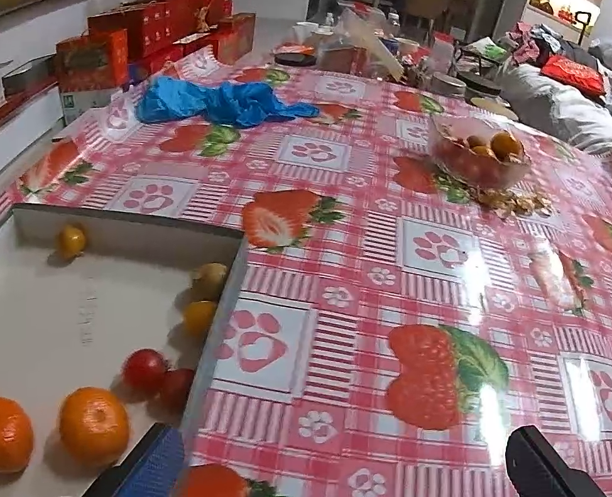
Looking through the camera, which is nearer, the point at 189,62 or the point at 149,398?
the point at 149,398

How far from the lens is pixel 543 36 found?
6.893 ft

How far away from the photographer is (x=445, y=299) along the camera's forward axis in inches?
10.57

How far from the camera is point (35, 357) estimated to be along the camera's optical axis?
0.641ft

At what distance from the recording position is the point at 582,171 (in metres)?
0.527

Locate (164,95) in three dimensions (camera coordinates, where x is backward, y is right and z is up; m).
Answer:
(-0.449, -0.181, 0.201)

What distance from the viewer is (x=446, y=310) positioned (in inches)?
10.25

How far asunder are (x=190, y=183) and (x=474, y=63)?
2.384m

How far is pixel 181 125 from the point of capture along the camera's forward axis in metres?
0.447

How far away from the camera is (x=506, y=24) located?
379.8 centimetres

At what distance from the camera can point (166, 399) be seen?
17.9cm

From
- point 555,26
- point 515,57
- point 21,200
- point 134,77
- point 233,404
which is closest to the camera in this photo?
point 233,404

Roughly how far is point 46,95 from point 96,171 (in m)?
1.687

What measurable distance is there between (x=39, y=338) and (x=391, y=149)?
40.1 centimetres

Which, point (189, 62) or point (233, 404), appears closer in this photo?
point (233, 404)

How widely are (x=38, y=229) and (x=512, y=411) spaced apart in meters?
0.378

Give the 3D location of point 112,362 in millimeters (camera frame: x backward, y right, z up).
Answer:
(-201, -115, -62)

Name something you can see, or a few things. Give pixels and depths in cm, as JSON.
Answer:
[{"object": "small yellow fruit", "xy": [199, 316], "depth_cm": 21.3}]
